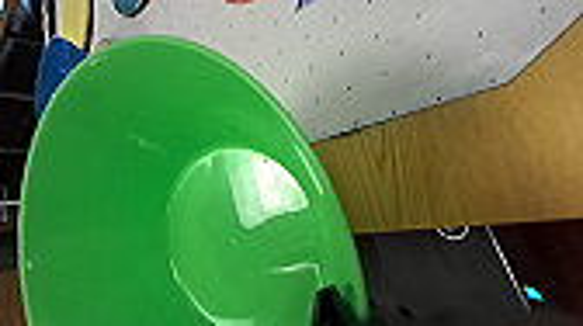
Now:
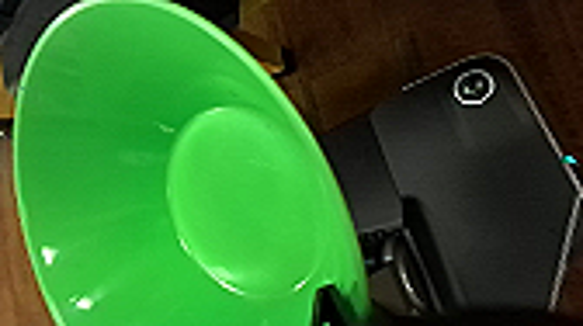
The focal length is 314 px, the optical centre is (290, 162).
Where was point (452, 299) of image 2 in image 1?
out of view
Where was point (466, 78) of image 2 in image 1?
hidden
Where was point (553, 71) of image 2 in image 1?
hidden
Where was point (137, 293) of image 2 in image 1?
out of view
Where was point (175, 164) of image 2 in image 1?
out of view
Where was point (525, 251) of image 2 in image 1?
out of view
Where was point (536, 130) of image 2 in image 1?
[500, 271]
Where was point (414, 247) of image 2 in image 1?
out of view
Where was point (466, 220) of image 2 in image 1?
out of view
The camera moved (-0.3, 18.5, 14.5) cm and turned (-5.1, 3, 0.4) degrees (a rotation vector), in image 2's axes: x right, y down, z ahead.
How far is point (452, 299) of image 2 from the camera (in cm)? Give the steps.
Match in image 1: out of view, so can't triangulate
Depth by eye ~ 49.4 cm
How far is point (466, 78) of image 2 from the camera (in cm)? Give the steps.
Match in image 1: hidden, so can't triangulate
Depth by eye ~ 49.3 cm
